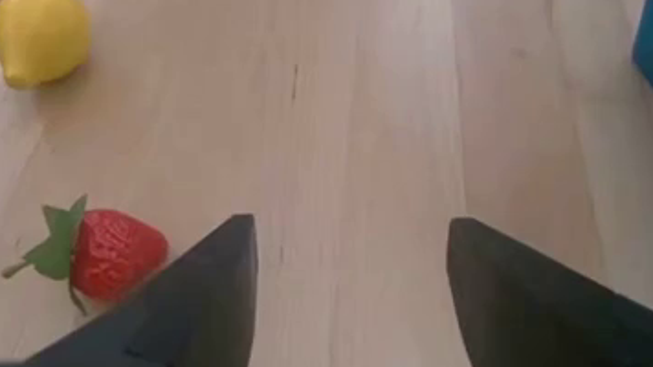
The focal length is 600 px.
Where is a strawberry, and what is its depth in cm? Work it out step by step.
Pixel: (103, 250)
Opposite edges: (71, 294), (108, 210)
Size in pixels = √((108 − 71)² + (294 − 210)²) = 92 px
Physical size ≈ 3.2 cm
Distance from the camera = focal length × physical size / size in pixels = 600 × 3.2 / 92 = 20.9 cm
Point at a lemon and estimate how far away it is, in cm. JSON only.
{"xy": [43, 19], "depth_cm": 26.9}
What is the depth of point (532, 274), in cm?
8.1
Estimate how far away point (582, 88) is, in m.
0.27
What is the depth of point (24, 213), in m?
0.25
